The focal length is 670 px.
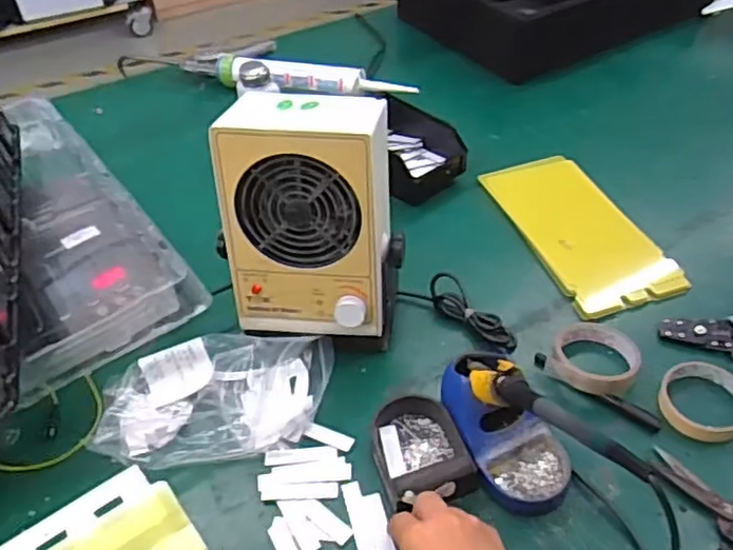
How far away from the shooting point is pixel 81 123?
3.402ft

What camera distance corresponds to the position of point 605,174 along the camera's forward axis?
856 mm

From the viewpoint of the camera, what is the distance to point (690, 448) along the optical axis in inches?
23.53

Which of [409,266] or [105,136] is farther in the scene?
[105,136]

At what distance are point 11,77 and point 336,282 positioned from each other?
7.967ft

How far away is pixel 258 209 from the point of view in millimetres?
616

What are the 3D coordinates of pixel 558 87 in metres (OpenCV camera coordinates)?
(0.314, -0.306, 1.063)

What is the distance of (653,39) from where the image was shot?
1.176 metres

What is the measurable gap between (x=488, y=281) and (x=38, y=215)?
1.602 ft

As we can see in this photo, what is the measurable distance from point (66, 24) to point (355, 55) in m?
1.866

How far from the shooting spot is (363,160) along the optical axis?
0.567 m

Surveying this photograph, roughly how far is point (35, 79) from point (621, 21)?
7.317ft

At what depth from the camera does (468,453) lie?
1.922 ft

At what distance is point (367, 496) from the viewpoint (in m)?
0.589

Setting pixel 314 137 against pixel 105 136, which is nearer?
pixel 314 137

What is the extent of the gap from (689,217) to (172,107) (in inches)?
30.59

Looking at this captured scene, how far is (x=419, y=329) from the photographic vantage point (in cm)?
72.7

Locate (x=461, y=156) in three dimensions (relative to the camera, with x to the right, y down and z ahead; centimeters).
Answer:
(12.6, -15.7, 87.6)

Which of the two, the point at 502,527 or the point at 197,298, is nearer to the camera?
the point at 502,527

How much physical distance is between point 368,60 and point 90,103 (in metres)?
0.447

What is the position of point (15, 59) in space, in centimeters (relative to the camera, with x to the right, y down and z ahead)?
(-126.1, -78.6, 258.2)

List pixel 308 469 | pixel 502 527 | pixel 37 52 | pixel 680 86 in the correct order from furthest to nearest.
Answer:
pixel 37 52 > pixel 680 86 > pixel 308 469 > pixel 502 527

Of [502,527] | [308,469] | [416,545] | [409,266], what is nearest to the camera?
[416,545]
